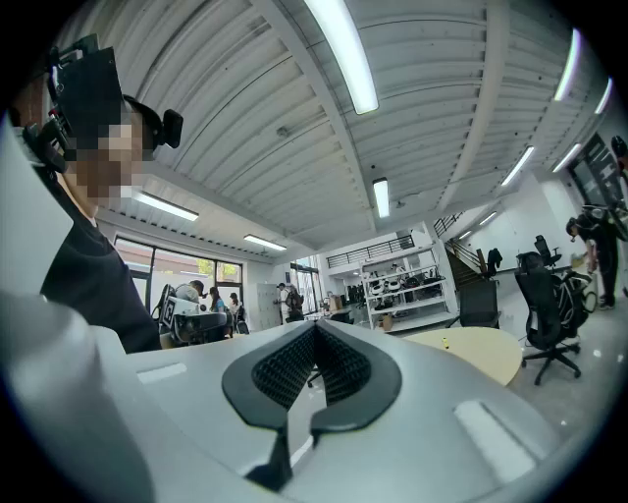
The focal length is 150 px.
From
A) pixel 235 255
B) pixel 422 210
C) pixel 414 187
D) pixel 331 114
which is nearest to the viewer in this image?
pixel 331 114

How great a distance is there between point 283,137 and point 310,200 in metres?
1.309

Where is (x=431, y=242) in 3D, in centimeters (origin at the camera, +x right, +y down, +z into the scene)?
(298.0, -15.7, 327.9)

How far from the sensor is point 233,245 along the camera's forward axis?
3.877 meters

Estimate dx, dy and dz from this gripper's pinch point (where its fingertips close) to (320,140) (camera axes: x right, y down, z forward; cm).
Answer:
(5.3, -128.7, 138.0)

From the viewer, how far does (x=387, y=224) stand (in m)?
4.013

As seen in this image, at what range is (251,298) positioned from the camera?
4.062 meters

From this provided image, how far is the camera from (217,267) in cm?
379.1

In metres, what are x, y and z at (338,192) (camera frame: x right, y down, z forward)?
(0.375, -0.973, 2.456)

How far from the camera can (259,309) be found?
12.744 feet

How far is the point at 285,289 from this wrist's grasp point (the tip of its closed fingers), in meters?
4.603

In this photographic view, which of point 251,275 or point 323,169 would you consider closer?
point 323,169

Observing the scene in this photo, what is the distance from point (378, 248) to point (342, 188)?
6928 mm

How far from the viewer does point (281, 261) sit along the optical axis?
5.332 m

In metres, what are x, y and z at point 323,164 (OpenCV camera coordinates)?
(0.093, -1.129, 1.840)

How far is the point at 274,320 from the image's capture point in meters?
4.178

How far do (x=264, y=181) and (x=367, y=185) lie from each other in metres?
1.679

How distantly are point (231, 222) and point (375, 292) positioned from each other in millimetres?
3630

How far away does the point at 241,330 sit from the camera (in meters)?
3.422

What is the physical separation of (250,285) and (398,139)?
4778mm

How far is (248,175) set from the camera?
5.873 feet

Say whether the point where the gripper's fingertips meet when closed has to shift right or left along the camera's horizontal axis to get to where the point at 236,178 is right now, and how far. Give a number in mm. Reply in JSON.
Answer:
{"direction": "left", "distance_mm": 1089}

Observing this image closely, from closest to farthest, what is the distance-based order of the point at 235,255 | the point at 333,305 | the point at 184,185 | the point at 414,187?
the point at 184,185 → the point at 414,187 → the point at 235,255 → the point at 333,305

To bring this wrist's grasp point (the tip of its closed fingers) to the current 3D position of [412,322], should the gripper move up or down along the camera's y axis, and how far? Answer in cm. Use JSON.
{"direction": "down", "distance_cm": 174.1}

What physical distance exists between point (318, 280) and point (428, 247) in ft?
17.669

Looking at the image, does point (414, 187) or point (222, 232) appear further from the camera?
point (222, 232)
